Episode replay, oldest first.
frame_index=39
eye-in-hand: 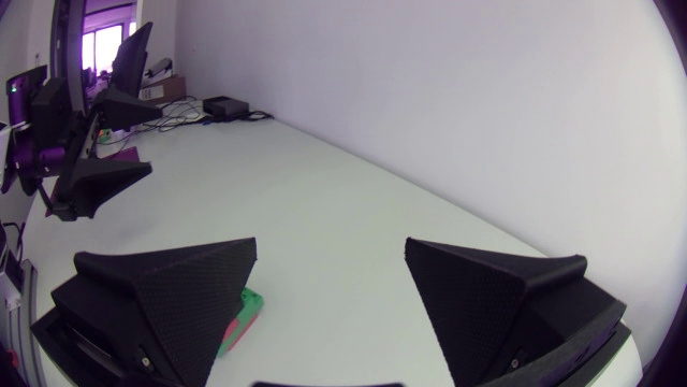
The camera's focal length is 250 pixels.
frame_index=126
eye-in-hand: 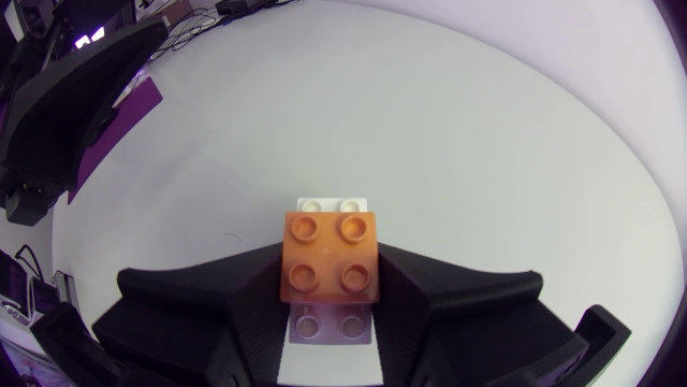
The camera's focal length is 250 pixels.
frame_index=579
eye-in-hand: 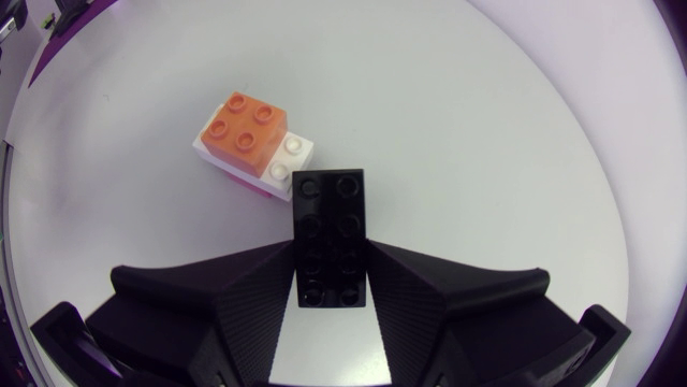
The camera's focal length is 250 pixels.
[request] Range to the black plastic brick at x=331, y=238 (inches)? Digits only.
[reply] 3.8
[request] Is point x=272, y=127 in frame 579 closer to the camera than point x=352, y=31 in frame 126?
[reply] yes
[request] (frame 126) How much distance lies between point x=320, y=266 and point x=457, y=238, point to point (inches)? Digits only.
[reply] 6.4
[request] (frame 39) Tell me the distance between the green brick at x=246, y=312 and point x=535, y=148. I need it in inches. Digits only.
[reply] 22.6
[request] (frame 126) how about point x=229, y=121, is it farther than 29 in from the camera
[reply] no
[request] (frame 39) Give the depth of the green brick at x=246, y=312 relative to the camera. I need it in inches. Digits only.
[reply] 9.4
